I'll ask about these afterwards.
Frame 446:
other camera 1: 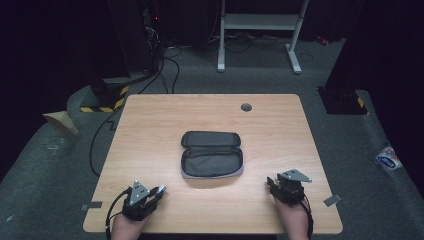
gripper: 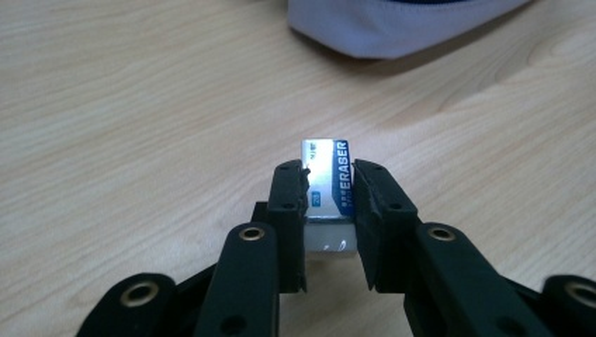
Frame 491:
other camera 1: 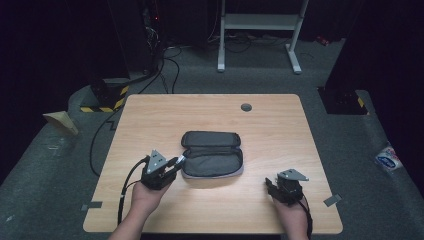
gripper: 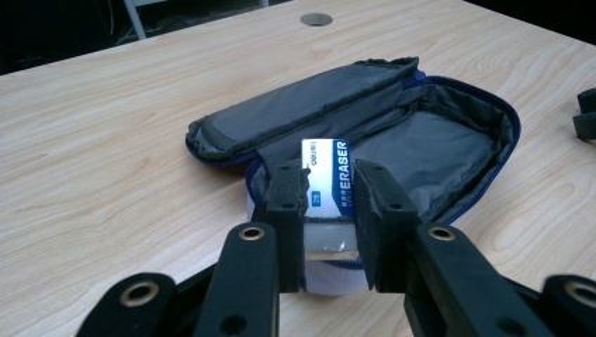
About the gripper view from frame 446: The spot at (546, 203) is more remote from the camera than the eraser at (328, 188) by 32 mm.
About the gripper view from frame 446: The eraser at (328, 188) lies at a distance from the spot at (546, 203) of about 105 mm.
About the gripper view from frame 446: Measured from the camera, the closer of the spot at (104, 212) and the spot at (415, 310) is the spot at (415, 310).
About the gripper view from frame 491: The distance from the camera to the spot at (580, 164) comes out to 262 mm.
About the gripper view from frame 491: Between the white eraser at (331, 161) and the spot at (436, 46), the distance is 375 mm.
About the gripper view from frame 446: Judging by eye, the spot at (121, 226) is 129 mm from the camera.
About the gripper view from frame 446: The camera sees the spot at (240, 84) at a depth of 179 mm.
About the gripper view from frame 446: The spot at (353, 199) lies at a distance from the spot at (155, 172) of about 98 mm.
